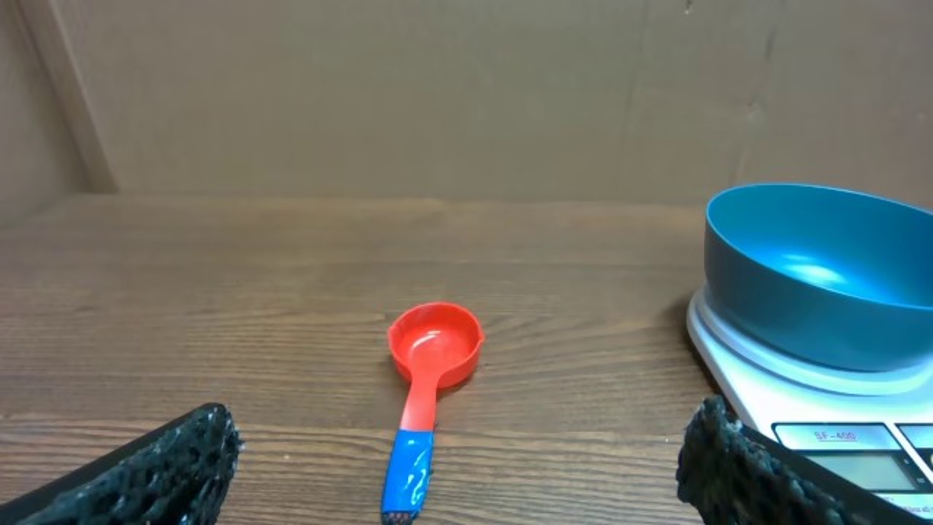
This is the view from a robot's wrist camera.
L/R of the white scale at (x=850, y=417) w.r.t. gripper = right
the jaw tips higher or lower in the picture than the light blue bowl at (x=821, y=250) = lower
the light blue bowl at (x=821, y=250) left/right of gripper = right
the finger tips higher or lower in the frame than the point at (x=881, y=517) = higher
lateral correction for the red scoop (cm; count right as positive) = -2.5
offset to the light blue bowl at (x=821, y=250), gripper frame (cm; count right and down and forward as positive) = 28.0, 8.2, 26.9
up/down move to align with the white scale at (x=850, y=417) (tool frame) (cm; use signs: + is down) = 13.0
